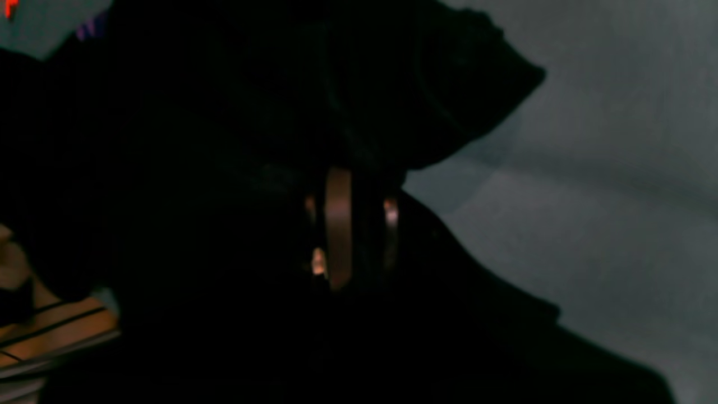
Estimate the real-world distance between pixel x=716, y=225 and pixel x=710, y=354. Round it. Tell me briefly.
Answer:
approx 0.03m
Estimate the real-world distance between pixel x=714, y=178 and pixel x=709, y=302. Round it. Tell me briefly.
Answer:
approx 0.03m
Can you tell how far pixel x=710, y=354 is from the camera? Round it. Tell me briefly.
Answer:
The depth is 0.07m.
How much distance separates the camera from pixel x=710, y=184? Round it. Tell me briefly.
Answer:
0.07m or so.
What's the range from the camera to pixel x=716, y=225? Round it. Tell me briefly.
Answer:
0.07m from the camera.
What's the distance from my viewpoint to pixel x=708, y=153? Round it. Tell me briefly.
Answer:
It's about 0.07m away.
